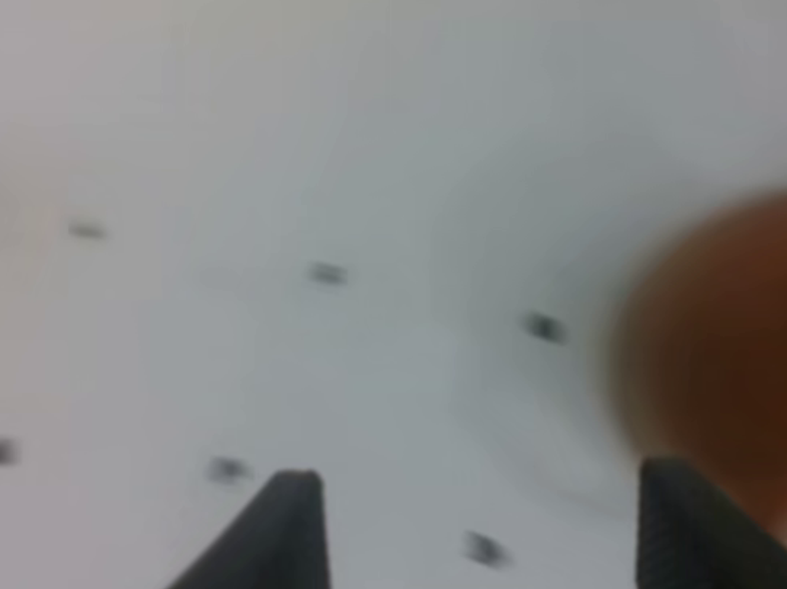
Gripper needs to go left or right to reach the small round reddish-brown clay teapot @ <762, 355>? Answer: Right
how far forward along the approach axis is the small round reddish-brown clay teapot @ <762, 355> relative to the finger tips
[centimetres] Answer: 14.2 cm
